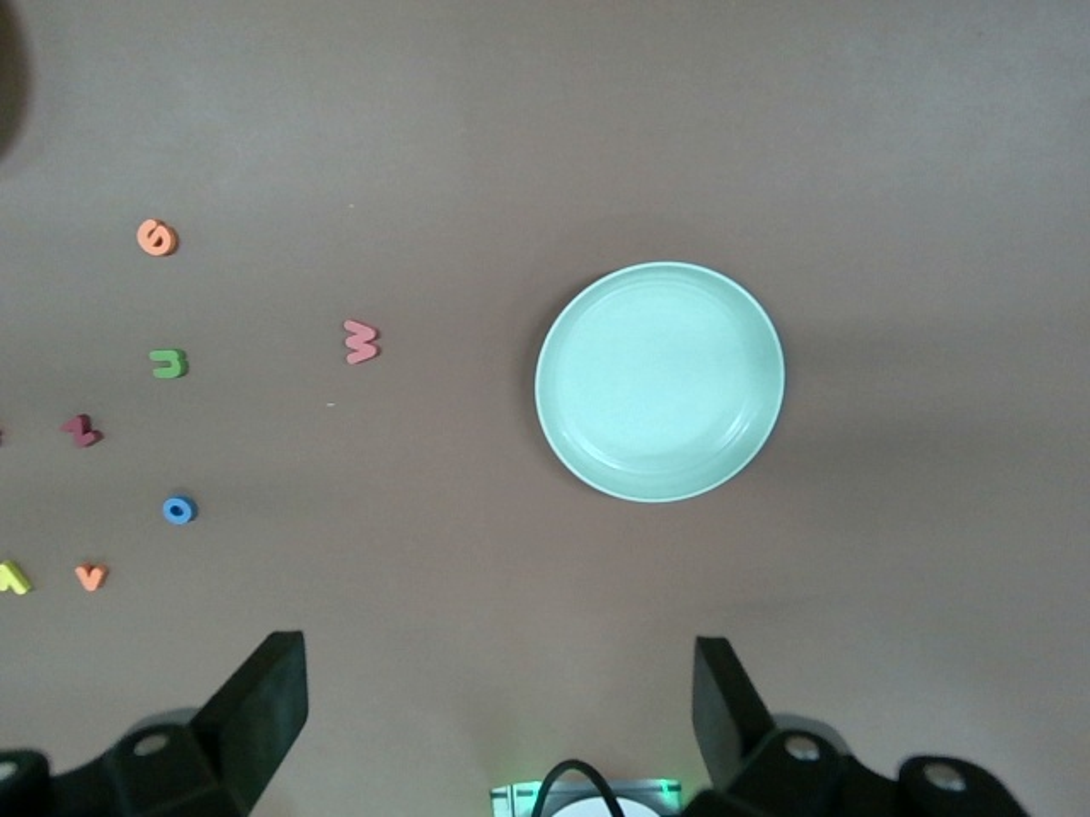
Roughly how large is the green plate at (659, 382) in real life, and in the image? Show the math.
Actual size ≈ 19.8 cm
Edge pixels: (535, 382), (784, 382)
Apparent size = 784 - 535 = 249 px
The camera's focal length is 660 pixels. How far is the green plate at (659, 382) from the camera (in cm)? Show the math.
Distance from the camera = focal length * actual size / apparent size = 660 * 19.8 / 249 = 52.5 cm
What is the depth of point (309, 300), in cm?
52.9
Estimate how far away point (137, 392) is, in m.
0.55
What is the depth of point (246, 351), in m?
0.54
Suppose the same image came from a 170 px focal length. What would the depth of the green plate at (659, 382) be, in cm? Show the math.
Distance from the camera = focal length * actual size / apparent size = 170 * 19.8 / 249 = 13.5 cm
